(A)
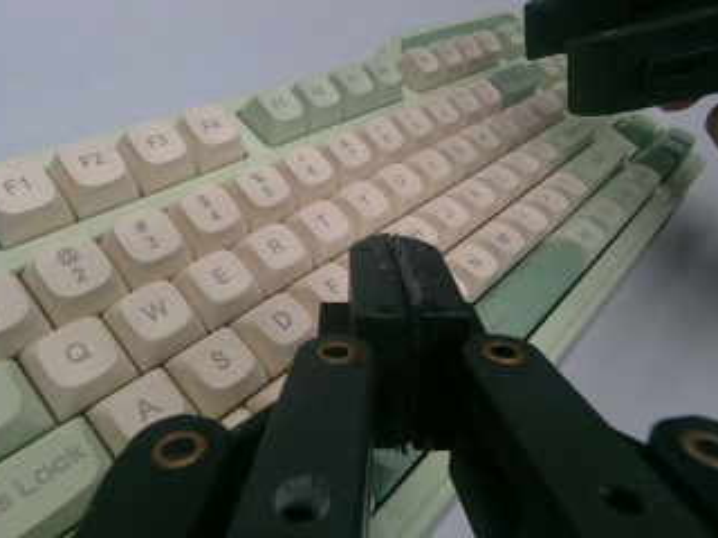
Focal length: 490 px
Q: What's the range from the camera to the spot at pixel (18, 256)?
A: roughly 113 mm
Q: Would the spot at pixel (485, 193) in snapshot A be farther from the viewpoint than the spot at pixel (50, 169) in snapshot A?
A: yep
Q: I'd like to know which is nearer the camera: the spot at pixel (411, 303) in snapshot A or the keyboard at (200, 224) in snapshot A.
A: the spot at pixel (411, 303) in snapshot A
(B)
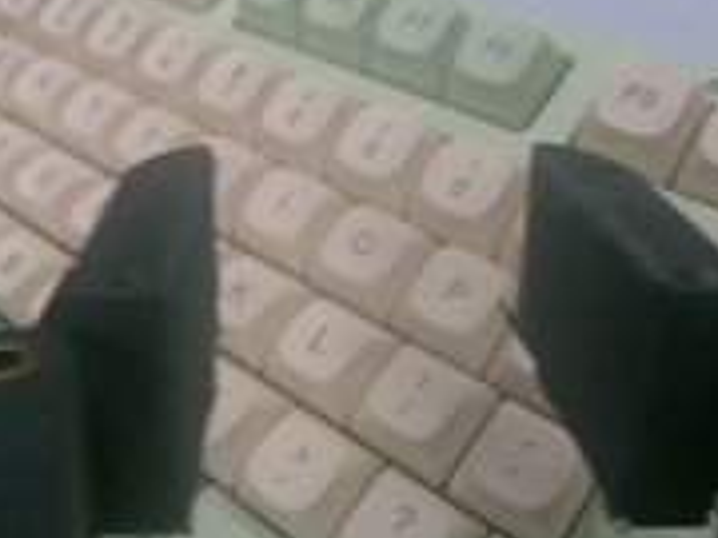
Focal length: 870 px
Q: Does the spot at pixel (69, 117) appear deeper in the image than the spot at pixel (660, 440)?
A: yep
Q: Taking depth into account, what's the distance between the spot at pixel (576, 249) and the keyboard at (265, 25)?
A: roughly 122 mm
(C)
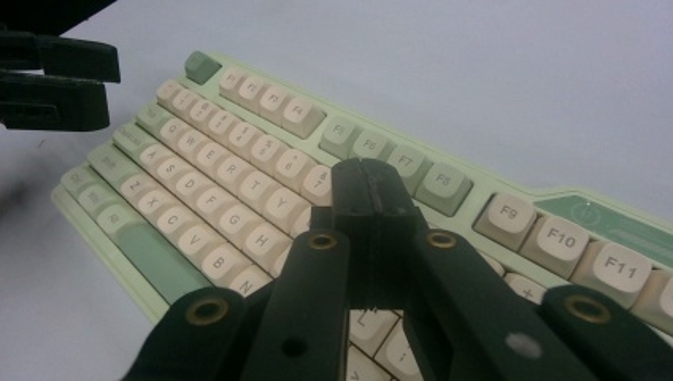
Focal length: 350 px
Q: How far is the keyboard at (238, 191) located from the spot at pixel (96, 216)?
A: roughly 82 mm
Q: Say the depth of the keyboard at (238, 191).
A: roughly 173 mm
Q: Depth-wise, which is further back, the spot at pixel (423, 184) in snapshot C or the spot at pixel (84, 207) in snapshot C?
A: the spot at pixel (84, 207) in snapshot C
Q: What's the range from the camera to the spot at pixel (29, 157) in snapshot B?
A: roughly 185 mm
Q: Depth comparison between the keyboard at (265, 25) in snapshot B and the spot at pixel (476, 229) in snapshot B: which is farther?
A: the keyboard at (265, 25) in snapshot B
